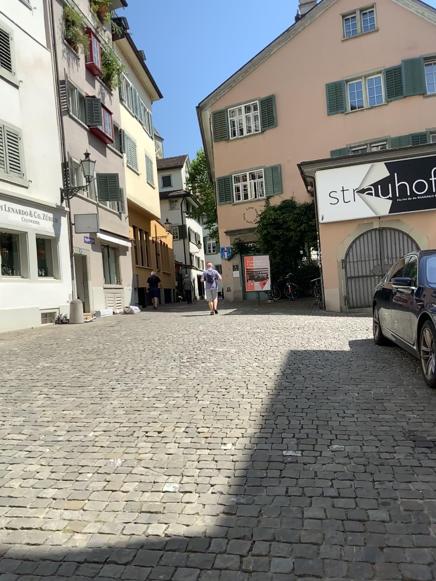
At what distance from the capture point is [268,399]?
4.57 m

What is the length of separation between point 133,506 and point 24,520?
0.57m

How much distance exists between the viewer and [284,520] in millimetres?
2416

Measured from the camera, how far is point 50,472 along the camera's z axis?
10.4ft

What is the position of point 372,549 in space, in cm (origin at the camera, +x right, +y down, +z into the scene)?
(68, 116, 215)

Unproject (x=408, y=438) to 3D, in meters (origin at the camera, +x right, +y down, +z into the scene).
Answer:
(1.34, 1.05, 3.41)

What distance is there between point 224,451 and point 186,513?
82 cm

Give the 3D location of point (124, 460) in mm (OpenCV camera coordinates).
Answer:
(-627, 1148, 3234)

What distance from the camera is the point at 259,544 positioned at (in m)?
2.22

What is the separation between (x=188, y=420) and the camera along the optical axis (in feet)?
13.4

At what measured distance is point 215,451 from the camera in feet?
10.9

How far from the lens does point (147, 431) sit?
3.81m

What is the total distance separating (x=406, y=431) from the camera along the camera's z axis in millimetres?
3547

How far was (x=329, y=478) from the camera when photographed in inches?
111
